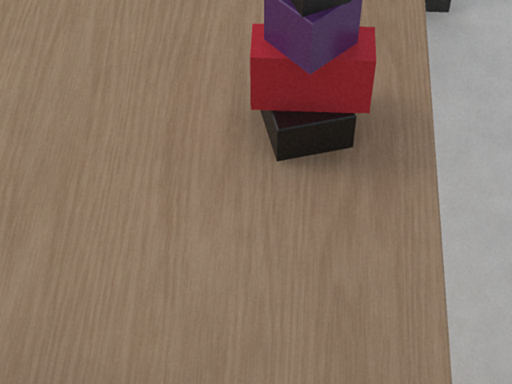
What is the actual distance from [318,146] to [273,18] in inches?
4.24

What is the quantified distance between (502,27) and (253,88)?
133.2cm

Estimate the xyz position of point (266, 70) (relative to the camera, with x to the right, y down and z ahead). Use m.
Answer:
(0.007, -0.080, 0.617)

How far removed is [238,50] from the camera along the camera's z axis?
73.4 cm

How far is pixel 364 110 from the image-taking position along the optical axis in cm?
64.4

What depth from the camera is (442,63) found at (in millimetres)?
1787

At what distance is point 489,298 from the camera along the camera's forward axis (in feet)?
4.83

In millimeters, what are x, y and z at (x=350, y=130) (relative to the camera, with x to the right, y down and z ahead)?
(66, -43, 656)

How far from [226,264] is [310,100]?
0.413 ft

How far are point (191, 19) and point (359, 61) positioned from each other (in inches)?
7.77

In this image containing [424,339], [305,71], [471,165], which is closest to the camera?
[424,339]

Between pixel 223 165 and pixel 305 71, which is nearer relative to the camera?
pixel 305 71

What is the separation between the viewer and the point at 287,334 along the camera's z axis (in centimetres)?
58.2

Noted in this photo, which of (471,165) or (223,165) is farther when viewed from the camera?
(471,165)

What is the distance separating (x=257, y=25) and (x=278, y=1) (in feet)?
0.17

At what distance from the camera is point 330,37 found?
1.926ft

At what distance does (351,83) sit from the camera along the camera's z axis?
62.4 centimetres

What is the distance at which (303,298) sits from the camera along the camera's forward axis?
59.7 centimetres

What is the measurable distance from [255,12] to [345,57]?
172mm

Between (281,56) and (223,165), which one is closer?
(281,56)

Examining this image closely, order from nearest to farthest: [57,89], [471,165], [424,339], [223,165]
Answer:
[424,339] < [223,165] < [57,89] < [471,165]

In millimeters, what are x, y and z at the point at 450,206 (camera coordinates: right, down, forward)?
(327, 25, 1581)

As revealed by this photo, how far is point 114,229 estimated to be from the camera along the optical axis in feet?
2.07
